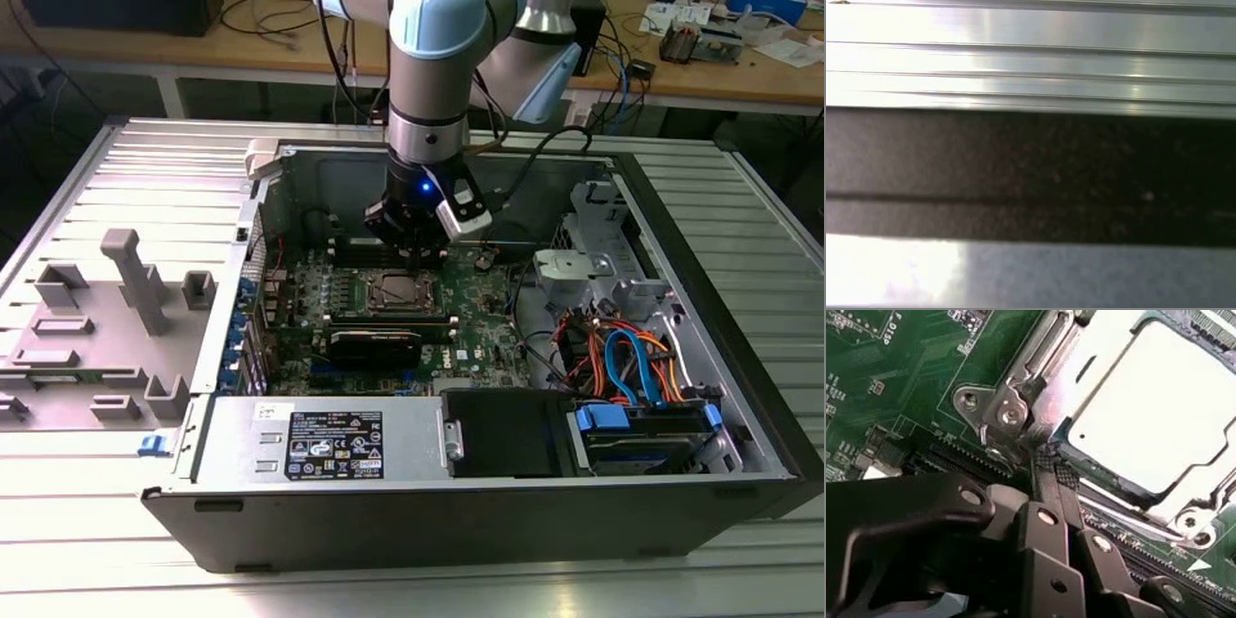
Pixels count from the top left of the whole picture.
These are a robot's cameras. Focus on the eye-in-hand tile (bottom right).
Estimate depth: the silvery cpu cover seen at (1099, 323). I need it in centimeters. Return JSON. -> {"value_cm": 13.8}
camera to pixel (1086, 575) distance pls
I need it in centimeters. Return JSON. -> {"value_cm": 11.4}
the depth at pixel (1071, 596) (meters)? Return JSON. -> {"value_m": 0.092}
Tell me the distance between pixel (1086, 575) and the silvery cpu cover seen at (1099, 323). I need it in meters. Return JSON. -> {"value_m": 0.067}
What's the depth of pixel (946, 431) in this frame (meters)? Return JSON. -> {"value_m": 0.159}
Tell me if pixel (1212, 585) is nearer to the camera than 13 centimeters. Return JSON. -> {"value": false}
